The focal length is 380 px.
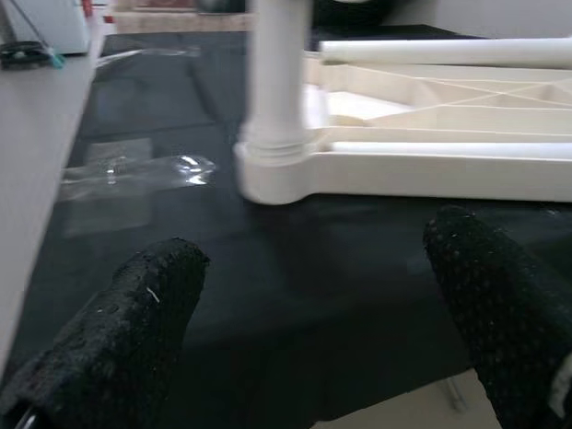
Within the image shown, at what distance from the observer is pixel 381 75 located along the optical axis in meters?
0.454

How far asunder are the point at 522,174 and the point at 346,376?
18.9 centimetres

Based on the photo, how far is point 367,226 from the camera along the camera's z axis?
262 millimetres

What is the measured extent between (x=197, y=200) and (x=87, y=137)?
0.542 feet

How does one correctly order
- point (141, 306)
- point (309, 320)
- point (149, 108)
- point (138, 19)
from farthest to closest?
point (138, 19) → point (149, 108) → point (309, 320) → point (141, 306)

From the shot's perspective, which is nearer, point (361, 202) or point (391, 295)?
point (391, 295)

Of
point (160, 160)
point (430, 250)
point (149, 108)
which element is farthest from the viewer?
point (149, 108)

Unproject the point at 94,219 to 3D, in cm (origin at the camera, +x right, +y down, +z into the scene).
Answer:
(-13.1, 0.4, 26.3)

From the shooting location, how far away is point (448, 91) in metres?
0.412

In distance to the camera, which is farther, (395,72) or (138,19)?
(138,19)

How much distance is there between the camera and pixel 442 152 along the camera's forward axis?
27.3cm

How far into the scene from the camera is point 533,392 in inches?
2.42

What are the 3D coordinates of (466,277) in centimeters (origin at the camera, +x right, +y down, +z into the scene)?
(3.8, 1.3, 8.0)

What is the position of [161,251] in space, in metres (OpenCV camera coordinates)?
(-0.027, 0.008, 0.084)

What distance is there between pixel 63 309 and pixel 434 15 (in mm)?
1072

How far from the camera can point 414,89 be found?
1.427 feet

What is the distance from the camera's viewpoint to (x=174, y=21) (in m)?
1.082

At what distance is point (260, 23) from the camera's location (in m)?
0.227

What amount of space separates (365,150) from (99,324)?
0.241 meters

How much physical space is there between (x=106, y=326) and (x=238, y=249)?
0.179m

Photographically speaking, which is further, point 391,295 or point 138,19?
point 138,19

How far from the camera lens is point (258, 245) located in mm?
245

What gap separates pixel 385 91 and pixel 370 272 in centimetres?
29.8
